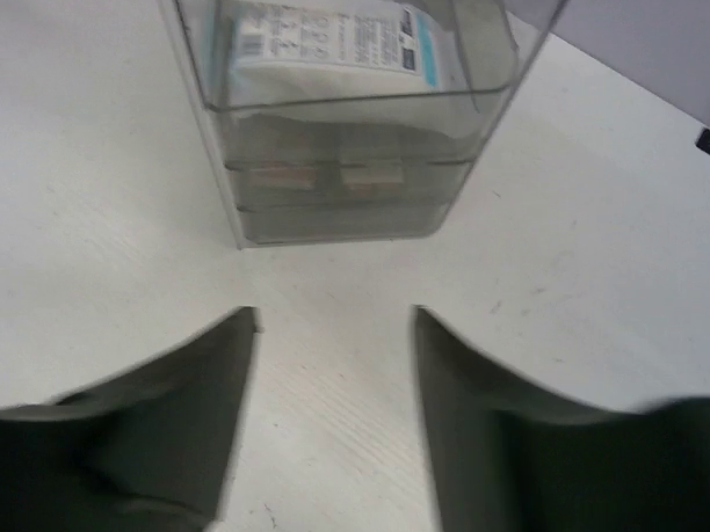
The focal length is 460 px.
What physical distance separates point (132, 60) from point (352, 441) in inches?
15.99

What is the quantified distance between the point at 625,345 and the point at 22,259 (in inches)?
19.34

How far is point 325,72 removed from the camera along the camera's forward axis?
0.846 feet

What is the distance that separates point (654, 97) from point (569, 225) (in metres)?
0.21

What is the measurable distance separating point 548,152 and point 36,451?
0.48 meters

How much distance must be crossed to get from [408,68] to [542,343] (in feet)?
0.78

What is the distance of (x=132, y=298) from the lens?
34.7 centimetres

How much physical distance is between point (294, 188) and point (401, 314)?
0.444 ft

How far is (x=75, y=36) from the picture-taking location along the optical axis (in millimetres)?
443

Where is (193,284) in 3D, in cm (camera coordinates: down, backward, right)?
(1.5, -35.7, -12.8)

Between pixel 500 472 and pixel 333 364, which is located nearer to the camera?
pixel 500 472

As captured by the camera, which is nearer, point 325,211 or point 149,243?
point 325,211

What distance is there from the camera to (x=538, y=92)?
0.48 metres

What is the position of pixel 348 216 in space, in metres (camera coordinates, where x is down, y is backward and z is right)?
(-0.037, -0.344, -0.005)

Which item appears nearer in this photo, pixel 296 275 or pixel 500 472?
pixel 500 472

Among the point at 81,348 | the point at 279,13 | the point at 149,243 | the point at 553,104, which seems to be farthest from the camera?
the point at 553,104

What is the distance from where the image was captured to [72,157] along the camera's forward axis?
390mm

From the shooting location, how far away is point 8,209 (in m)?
0.36

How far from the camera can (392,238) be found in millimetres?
390

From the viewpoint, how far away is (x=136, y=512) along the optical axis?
0.231ft

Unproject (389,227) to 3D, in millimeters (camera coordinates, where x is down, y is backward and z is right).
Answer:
(-31, -371, 28)

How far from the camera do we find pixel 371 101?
0.24 metres

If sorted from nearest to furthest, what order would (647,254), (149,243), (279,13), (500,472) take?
1. (500,472)
2. (279,13)
3. (149,243)
4. (647,254)
